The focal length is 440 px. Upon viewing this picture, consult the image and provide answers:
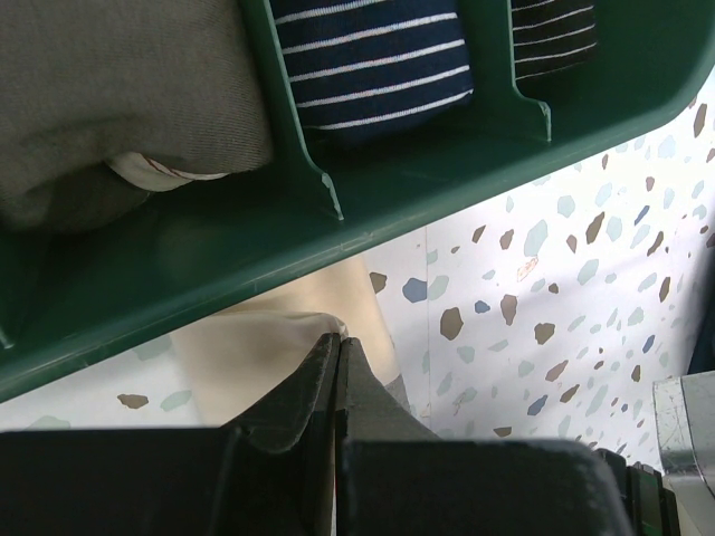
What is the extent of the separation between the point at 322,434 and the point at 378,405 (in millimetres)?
16

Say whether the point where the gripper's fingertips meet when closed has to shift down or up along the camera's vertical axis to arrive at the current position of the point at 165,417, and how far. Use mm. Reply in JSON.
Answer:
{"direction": "down", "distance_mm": 32}

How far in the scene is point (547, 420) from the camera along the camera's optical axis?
11.79 inches

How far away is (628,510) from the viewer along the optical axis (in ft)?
0.53

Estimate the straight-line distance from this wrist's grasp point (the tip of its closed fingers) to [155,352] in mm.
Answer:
68

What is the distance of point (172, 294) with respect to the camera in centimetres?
7.3

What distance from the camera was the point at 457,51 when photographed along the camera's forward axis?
10.9 cm

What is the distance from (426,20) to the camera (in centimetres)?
10.1

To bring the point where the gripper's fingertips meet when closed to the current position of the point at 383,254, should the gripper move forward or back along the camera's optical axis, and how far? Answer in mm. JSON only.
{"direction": "forward", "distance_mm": 42}

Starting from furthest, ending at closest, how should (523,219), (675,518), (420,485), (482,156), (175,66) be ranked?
(523,219) > (675,518) > (482,156) > (175,66) > (420,485)

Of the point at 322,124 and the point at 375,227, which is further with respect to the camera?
the point at 322,124

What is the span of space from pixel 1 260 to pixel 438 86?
9.8cm

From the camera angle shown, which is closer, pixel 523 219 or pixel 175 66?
pixel 175 66

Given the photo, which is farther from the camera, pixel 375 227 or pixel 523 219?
pixel 523 219

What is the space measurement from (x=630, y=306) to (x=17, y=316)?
1.111ft

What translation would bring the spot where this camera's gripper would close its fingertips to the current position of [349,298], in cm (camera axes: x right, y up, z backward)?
(0.2, 1.3, -3.5)

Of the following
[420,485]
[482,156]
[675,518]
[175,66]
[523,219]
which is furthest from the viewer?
[523,219]

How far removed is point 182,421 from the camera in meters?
0.17

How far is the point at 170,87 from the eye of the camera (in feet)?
0.25

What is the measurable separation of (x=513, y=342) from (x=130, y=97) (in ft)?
0.76

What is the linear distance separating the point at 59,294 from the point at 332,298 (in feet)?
0.36

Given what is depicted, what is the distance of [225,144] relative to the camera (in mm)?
83

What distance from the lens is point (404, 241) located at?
0.637 ft

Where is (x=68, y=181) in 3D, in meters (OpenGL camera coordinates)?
(-0.063, 0.019, -0.092)

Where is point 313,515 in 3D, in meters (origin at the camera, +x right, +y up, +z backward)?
(-0.007, -0.035, -0.062)

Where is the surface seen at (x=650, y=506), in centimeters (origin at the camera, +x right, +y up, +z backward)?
(10.9, -9.0, -16.5)

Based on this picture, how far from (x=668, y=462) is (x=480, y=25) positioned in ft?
0.45
